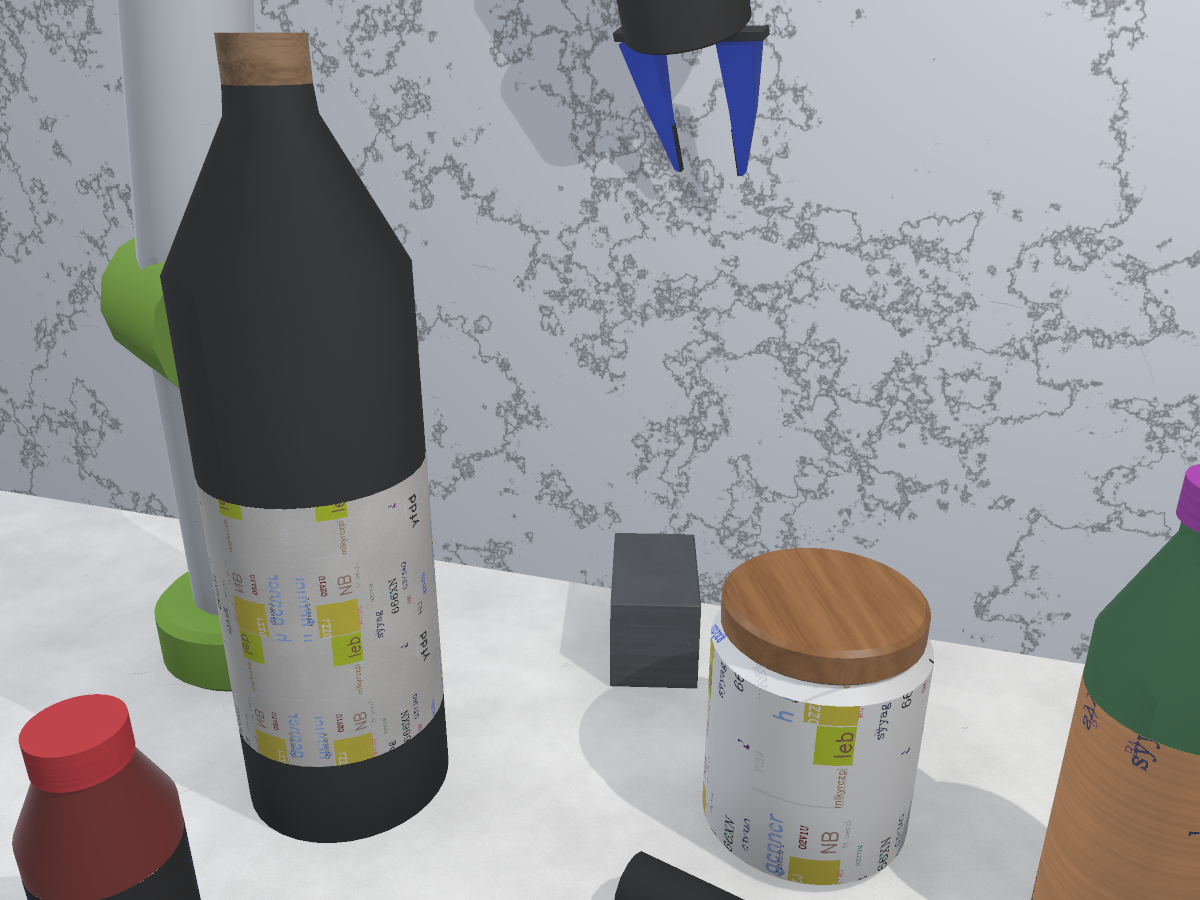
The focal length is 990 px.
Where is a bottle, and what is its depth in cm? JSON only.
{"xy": [309, 458], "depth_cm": 34.7}
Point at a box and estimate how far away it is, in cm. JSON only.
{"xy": [654, 611], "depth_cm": 49.3}
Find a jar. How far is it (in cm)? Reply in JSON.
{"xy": [815, 713], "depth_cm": 35.5}
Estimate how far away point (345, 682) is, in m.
0.39
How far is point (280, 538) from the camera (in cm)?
35.7
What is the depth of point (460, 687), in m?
0.51
